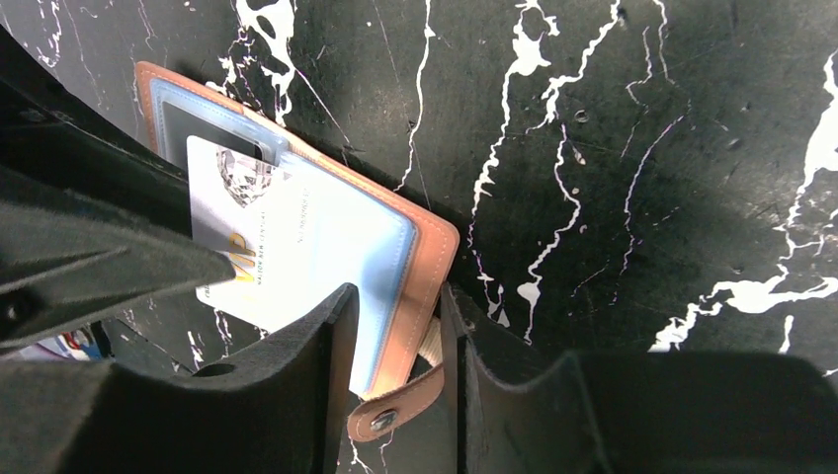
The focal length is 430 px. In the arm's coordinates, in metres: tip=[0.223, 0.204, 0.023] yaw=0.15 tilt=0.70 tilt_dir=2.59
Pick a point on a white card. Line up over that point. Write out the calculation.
White card: pixel (251, 202)
Where the gripper would land: (399, 290)
Gap right in the picture ≈ -0.062 m
Gap up in the picture ≈ 0.023 m
Picture right, in the arm's axes = (cos(yaw), sin(yaw)) = (cos(0.15), sin(0.15)) = (0.989, 0.149)
Picture up, in the arm's axes = (-sin(yaw), cos(yaw)) = (-0.149, 0.989)
Move = gap right × picture right + gap up × picture up = -0.062 × (0.989, 0.149) + 0.023 × (-0.149, 0.989) = (-0.065, 0.014) m
New position = tip + move = (0.223, 0.204) + (-0.065, 0.014) = (0.158, 0.218) m
Distance to move = √((-0.065)² + 0.014²) = 0.066 m
Lined up before moving (within 0.02 m)? 0.066 ≥ 0.02, so no
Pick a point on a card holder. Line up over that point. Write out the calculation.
Card holder: pixel (396, 399)
Where the gripper would land: (399, 290)
Gap right in the picture ≈ 0.012 m
Gap up in the picture ≈ -0.028 m
Picture right, in the arm's axes = (cos(yaw), sin(yaw)) = (cos(0.15), sin(0.15)) = (0.989, 0.149)
Picture up, in the arm's axes = (-sin(yaw), cos(yaw)) = (-0.149, 0.989)
Move = gap right × picture right + gap up × picture up = 0.012 × (0.989, 0.149) + (-0.028) × (-0.149, 0.989) = (0.016, -0.026) m
New position = tip + move = (0.223, 0.204) + (0.016, -0.026) = (0.239, 0.178) m
Distance to move = √(0.016² + (-0.026)²) = 0.031 m
Lined up before moving (within 0.02 m)? 0.031 ≥ 0.02, so no
